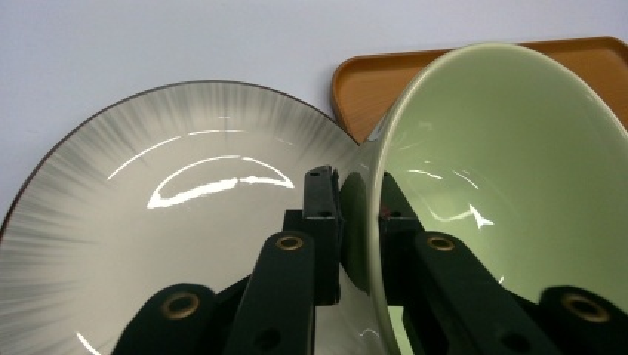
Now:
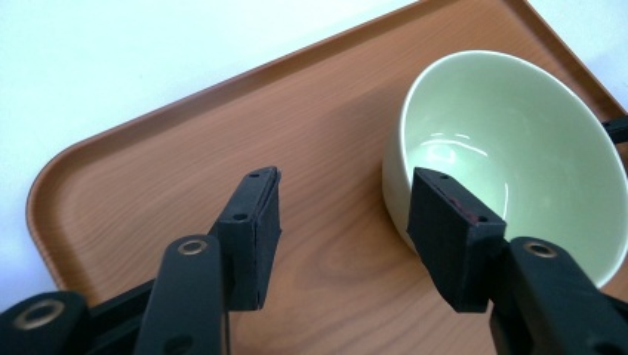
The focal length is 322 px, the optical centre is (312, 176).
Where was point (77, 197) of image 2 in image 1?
[347, 89]
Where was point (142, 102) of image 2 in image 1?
[383, 48]
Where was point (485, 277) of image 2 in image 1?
on the gripper
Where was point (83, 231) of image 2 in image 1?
[349, 110]
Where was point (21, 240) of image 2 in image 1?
[315, 102]
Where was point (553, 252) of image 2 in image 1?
on the gripper
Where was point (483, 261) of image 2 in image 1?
on the gripper
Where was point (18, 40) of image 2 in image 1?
out of view
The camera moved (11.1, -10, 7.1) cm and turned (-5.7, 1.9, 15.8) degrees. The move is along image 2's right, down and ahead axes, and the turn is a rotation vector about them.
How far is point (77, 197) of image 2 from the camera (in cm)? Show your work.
Match in image 1: (347, 89)
Lens distortion: small
Without the rotation = (347, 89) rotated by (5.7, -1.9, -15.8) degrees = (307, 49)
Disparity in x = 307 − 77 = 230 px
Pixels from centre = 307 − 312 = -5 px
Depth = (focal length × move right − pixels from centre × move ahead) ÷ disparity = (322 × 11.1 − (-5) × 7.1) ÷ 230 = (3574.2 − (-35.5)) ÷ 230 = 3609.7 ÷ 230 = 15.7 cm
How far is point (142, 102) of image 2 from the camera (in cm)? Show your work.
Match in image 1: (383, 48)
Lens distortion: small
Without the rotation = (383, 48) rotated by (5.7, -1.9, -15.8) degrees = (332, -4)
Disparity in x = 332 − 142 = 190 px
Pixels from centre = 332 − 312 = 20 px
Depth = (focal length × move right − pixels from centre × move ahead) ÷ disparity = (322 × 11.1 − 20 × 7.1) ÷ 190 = (3574.2 − 142) ÷ 190 = 3432.2 ÷ 190 = 18.1 cm
